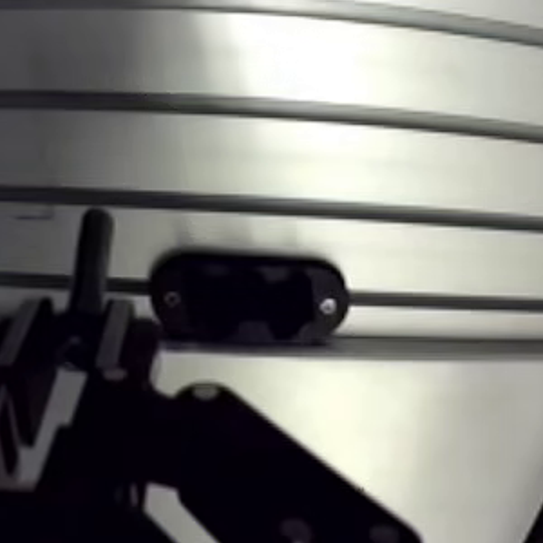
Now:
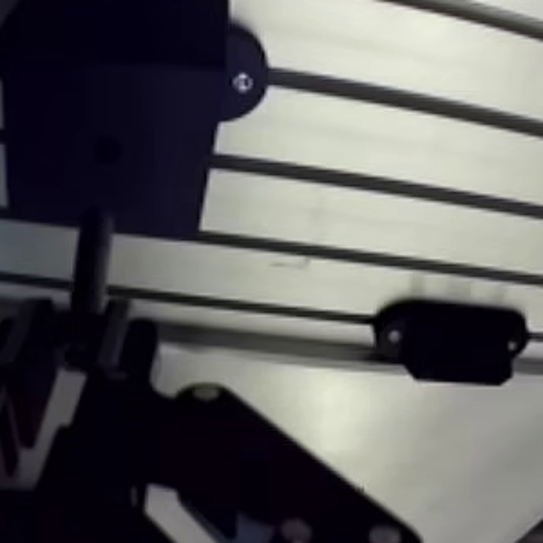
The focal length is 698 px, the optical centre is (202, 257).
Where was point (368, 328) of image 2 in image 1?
[144, 295]
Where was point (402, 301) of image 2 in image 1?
[172, 254]
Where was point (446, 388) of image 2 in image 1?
[267, 377]
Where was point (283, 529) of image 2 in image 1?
on the gripper
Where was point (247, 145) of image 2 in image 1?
out of view
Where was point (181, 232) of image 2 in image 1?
out of view
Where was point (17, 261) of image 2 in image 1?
out of view
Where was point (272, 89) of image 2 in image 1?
out of view
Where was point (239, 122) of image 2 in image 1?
out of view
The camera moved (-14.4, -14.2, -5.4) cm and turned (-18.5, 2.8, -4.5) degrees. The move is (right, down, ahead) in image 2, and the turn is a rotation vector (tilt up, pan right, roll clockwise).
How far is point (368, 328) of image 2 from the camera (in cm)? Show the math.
Same point in image 1: (144, 295)
Lens distortion: small
Without the rotation = (144, 295) rotated by (18.5, -2.8, 4.5) degrees = (113, 58)
Parallax in y = 58 - 328 = -270 px
Pixels from centre = 58 - 257 = -199 px
Depth = (focal length * move down - pixels from centre * move ahead) / parallax = (698 * (-14.2) - (-199) * (-5.4)) / (-270) = (-9911.6 - 1074.6) / (-270) = -10986.2 / (-270) = 40.7 cm
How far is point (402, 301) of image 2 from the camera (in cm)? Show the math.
Same point in image 1: (172, 254)
Lens distortion: too large to triangulate
Depth ≈ 39.4 cm
